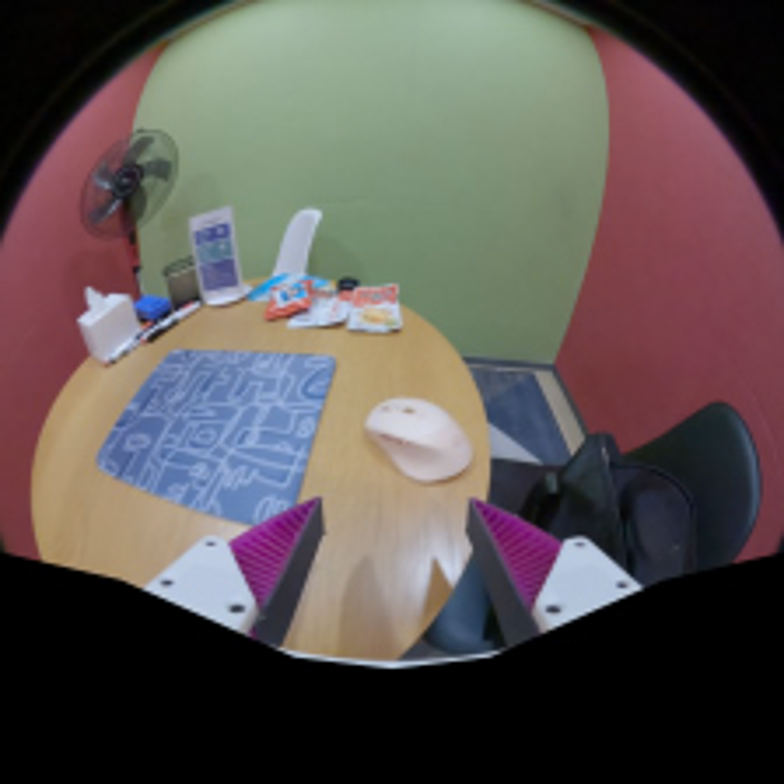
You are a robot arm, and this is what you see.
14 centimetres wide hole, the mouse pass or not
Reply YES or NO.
YES
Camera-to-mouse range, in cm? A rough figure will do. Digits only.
28
